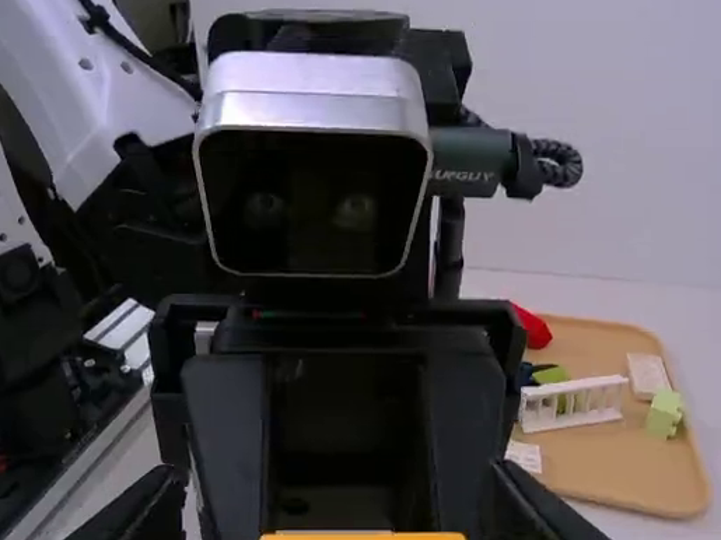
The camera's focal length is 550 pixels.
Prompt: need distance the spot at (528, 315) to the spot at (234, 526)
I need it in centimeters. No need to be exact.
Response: 56 centimeters

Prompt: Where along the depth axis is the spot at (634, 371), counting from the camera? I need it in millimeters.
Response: 560 millimeters

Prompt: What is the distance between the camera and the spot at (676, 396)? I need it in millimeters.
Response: 493 millimeters

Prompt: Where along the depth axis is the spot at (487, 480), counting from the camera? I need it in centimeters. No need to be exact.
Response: 9 centimeters

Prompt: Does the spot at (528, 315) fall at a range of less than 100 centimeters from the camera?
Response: yep

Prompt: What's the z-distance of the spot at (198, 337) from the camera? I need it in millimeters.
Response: 143 millimeters

